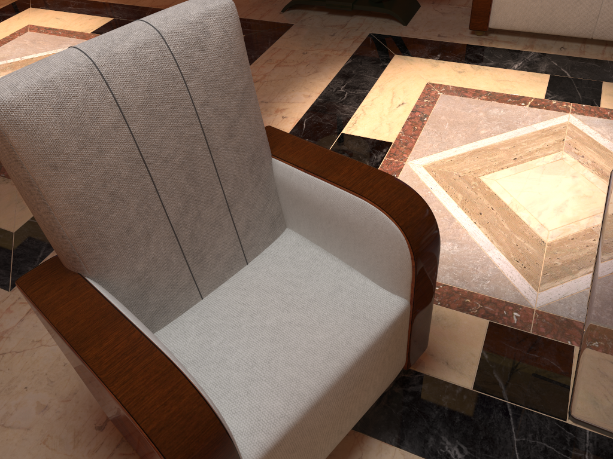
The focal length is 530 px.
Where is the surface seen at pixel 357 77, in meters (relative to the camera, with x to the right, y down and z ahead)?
(0.26, -0.68, 2.77)

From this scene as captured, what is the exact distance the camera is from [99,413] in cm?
148

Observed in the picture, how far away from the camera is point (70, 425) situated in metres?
1.46

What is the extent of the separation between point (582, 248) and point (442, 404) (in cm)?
78

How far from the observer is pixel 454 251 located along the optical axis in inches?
71.8

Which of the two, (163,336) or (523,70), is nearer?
(163,336)

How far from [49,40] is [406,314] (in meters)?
3.19

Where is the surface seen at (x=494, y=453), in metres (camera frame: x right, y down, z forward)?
(0.47, 0.61, 1.32)

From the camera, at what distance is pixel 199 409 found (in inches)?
33.7

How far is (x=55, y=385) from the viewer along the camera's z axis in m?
1.55

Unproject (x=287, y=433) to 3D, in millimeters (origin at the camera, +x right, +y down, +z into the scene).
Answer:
(-37, 446, 1051)

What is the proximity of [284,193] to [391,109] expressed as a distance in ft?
4.33

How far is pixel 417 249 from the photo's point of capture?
1159mm

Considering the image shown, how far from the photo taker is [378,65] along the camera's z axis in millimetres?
2855

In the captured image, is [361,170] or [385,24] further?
[385,24]

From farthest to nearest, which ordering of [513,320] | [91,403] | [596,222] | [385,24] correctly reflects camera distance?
[385,24], [596,222], [513,320], [91,403]

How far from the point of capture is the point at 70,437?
4.70 feet

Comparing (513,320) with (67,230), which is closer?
(67,230)

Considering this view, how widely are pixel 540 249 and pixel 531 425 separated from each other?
0.64 meters

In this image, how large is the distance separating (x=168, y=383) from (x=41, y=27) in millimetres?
3531

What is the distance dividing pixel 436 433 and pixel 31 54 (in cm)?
322

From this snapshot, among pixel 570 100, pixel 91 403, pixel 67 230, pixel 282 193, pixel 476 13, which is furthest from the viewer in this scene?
pixel 476 13

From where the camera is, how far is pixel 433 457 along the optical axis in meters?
1.32
